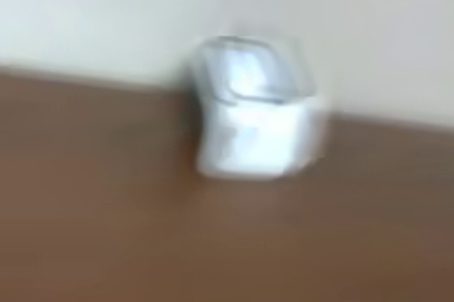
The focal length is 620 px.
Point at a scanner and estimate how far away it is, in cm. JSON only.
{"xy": [257, 105], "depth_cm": 51.3}
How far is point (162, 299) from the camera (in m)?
0.374
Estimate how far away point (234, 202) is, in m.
0.499
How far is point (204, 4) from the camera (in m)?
0.610
